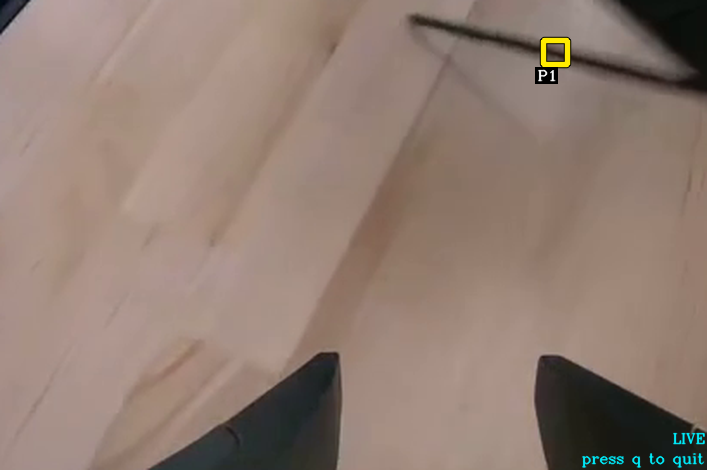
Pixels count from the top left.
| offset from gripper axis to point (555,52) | 2.2 inches to the right, then 3.0 inches up |
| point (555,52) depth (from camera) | 9.2 inches |
